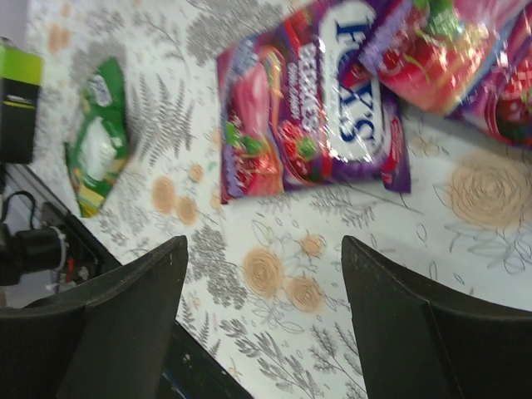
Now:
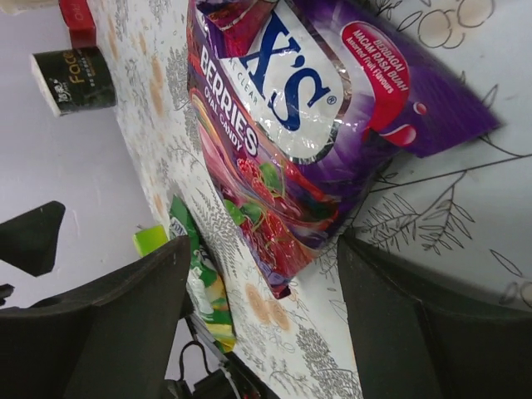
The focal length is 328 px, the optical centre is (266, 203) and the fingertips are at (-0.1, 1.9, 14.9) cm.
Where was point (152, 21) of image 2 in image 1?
out of view
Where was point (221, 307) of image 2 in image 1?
[109, 180]
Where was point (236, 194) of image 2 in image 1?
[249, 129]
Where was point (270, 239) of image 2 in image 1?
[255, 169]
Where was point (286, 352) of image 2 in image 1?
[170, 238]
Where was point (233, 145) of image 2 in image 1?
[291, 112]
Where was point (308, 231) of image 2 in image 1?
[296, 181]
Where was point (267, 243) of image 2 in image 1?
[250, 169]
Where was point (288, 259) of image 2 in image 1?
[258, 186]
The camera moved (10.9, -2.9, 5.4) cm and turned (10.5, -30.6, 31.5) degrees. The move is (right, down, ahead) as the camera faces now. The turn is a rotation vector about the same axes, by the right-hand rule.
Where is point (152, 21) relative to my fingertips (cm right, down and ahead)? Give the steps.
Same point in image 1: out of view, so can't triangulate
Depth by eye ≈ 27.5 cm
Right of the camera ≈ -9.7 cm
Down from the camera ≈ -15.5 cm
Offset = (right, down, depth) - fingertips = (-9.7, -15.5, 27.5) - (-0.1, 1.9, 14.9) = (-9.6, -17.4, 12.6) cm
Would the fingertips close on that exact spot? no
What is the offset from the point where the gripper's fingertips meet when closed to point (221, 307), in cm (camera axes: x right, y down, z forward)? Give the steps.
Same point in image 1: (109, 180)
Lens distortion: small
With the camera's turn undone = (109, 180) rotated by (-10.5, 30.6, -31.5) degrees = (312, 272)
Disparity in x = 312 - 221 = 91 px
Pixels from centre = 312 - 266 = 46 px
Depth = (focal length × move right - pixels from centre × move ahead) / disparity = (328 × 10.9 - 46 × 5.4) / 91 = (3575.2 - 248.4) / 91 = 3326.8 / 91 = 36.6 cm
Right of the camera ≈ -5.0 cm
Down from the camera ≈ 11.8 cm
Offset = (right, down, depth) - fingertips = (-5.0, 11.8, 36.6) - (-0.1, 1.9, 14.9) = (-4.9, 9.9, 21.7) cm
Would the fingertips close on that exact spot? no
